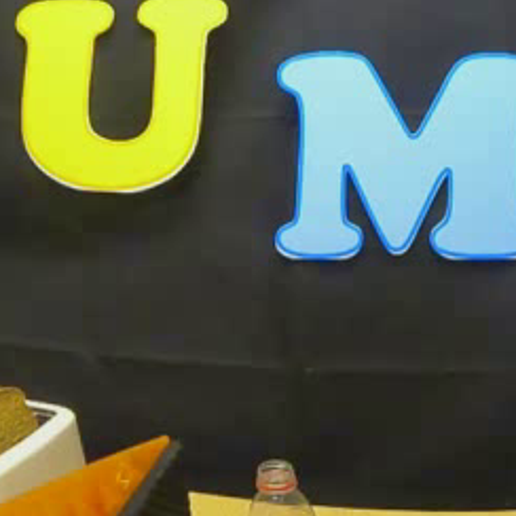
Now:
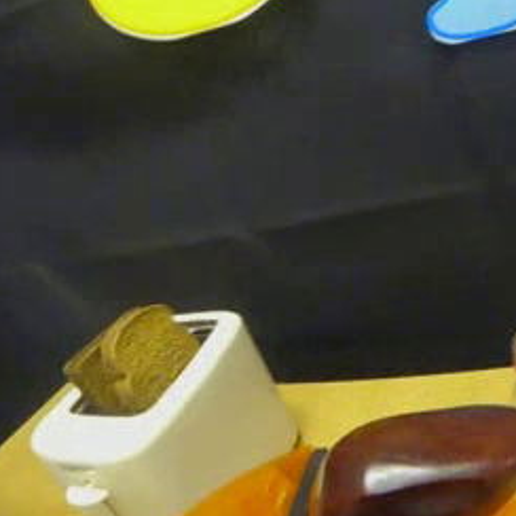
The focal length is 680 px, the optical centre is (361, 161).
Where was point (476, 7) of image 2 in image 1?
[315, 235]
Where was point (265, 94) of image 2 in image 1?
[133, 252]
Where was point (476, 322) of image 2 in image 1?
[247, 465]
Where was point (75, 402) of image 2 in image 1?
out of view
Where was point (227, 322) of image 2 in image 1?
[63, 415]
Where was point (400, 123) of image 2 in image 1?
[229, 302]
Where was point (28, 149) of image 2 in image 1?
out of view
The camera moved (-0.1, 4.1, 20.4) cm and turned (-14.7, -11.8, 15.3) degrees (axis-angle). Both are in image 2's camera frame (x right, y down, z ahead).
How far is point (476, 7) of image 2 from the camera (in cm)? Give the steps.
Same point in image 1: (315, 235)
Lens distortion: too large to triangulate
Depth ≈ 65.5 cm
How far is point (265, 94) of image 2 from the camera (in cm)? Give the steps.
Same point in image 1: (133, 252)
Lens distortion: too large to triangulate
Depth ≈ 72.1 cm
